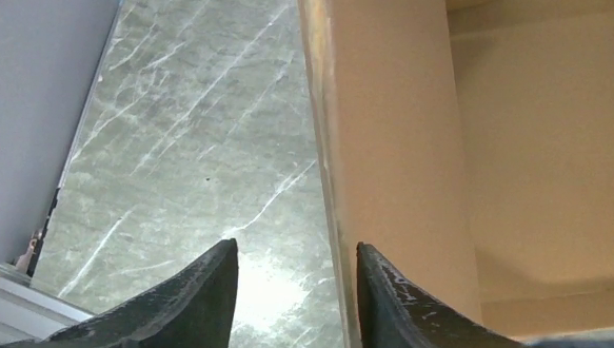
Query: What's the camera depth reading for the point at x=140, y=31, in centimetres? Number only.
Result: 39.6
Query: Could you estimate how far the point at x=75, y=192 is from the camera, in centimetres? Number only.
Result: 40.5
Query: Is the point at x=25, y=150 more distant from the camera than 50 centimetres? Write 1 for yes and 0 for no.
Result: 0
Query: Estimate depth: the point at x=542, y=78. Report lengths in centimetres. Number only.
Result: 37.2
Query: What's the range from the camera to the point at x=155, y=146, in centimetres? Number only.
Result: 39.8
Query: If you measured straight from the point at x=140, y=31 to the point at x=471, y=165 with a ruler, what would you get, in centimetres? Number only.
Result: 30.2
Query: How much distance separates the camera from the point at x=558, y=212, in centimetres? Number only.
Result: 37.4
